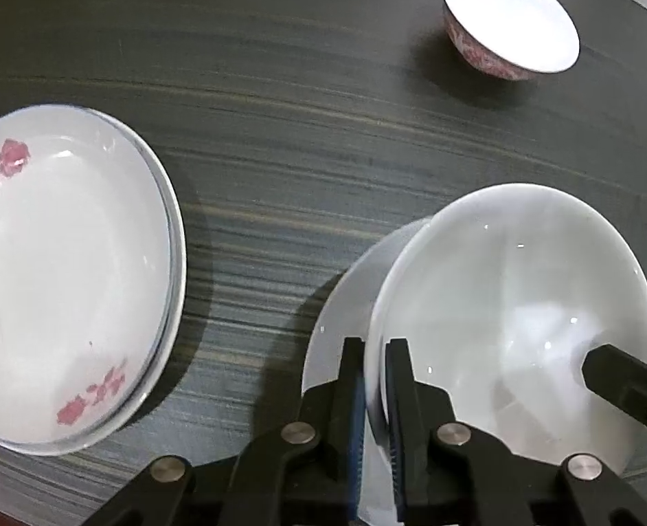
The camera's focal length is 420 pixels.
Question: Report the depth value at the dark table at 313,51. No need to be exact.
Answer: 26 cm.

Question: How far back from the lens is the spot at 343,387? No need to be exact.
Answer: 9 cm.

Question: How much larger is the depth of the spot at 251,240 than that of the spot at 316,373? No need to be exact.
Answer: 7 cm.

Question: For this photo, is the spot at 349,293 or the spot at 376,406 closer to the camera?
Answer: The spot at 376,406.

Question: Which one is deeper in the image, the spot at 640,177 or the spot at 524,232?
Answer: The spot at 640,177.

Question: how far away is the spot at 349,293 from the dark table at 313,51
No need to be exact.
Answer: 18 cm.

Question: Based on this photo, what's the distance between the spot at 343,387 and the spot at 251,240? No need to be exact.
Answer: 15 cm.

